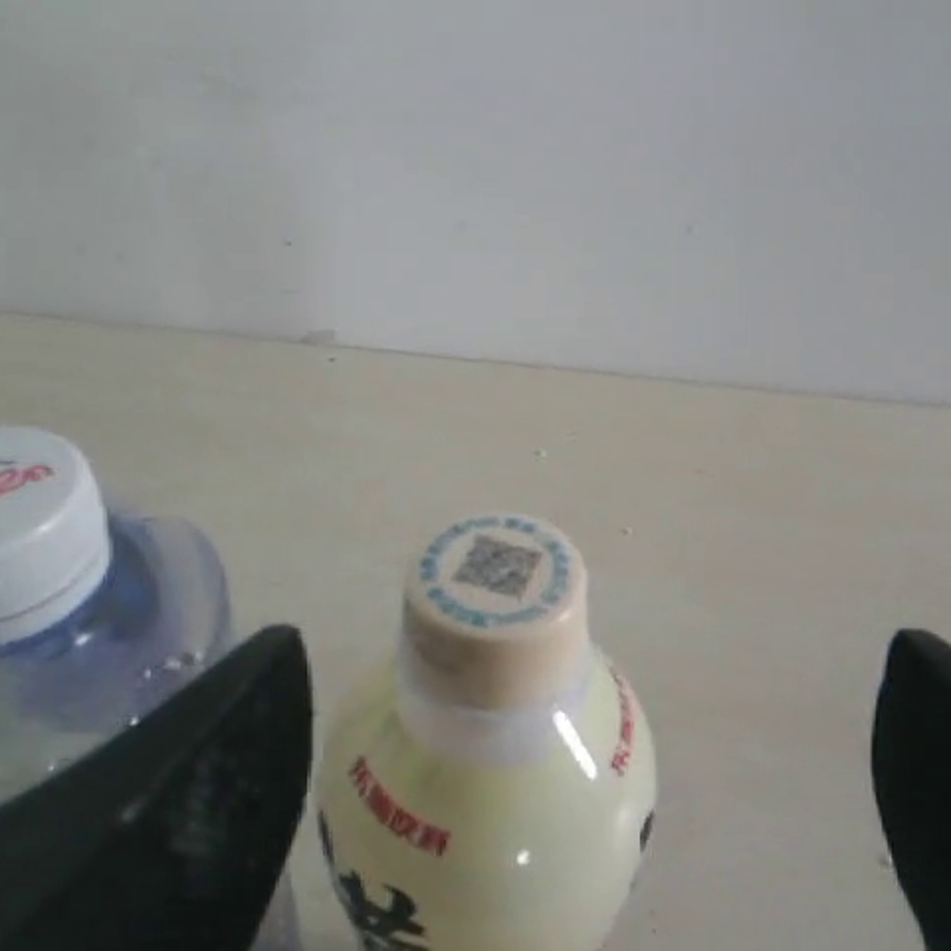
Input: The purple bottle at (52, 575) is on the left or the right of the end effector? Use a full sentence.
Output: Measured against the claw, the purple bottle at (52, 575) lies left.
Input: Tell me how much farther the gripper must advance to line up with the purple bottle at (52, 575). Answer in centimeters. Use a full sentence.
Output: The approach depth from the fingertips to the purple bottle at (52, 575) is about 2.7 centimeters.
